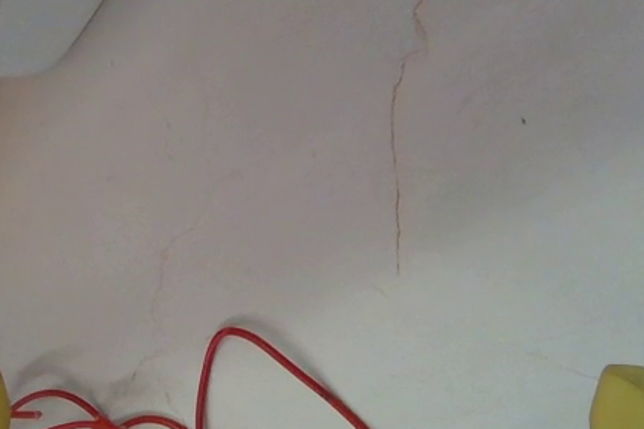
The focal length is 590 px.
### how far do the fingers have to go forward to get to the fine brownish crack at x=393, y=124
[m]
0.12 m.

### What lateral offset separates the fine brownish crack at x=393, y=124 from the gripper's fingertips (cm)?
Right by 3 cm.

